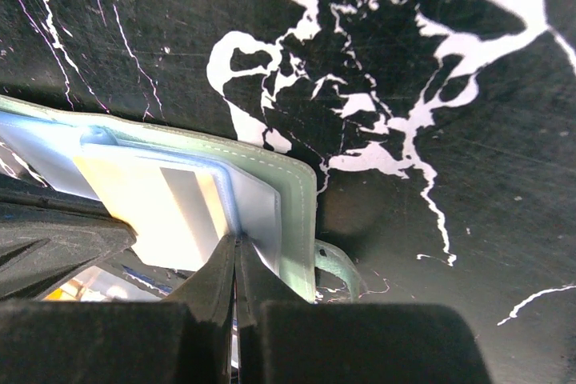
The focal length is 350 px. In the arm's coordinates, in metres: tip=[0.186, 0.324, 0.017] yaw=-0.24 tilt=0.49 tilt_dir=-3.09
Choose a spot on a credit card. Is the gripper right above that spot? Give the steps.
Credit card: at (156, 216)
Where the gripper would land: (240, 231)
Error right in the picture ~ -0.034 m
Error up in the picture ~ 0.006 m
Picture right, in the arm's axes = (cos(yaw), sin(yaw)) = (cos(-0.24), sin(-0.24)) = (0.971, -0.238)
Picture up, in the arm's axes = (-sin(yaw), cos(yaw)) = (0.238, 0.971)
Move = error right * picture right + error up * picture up = -0.034 * (0.971, -0.238) + 0.006 * (0.238, 0.971) = (-0.032, 0.014) m
Target = tip + move = (0.186, 0.324) + (-0.032, 0.014) = (0.154, 0.338) m
Length of the move = sqrt((-0.032)**2 + 0.014**2) = 0.035 m
Lined up (within 0.02 m)? 0.035 >= 0.02, so no
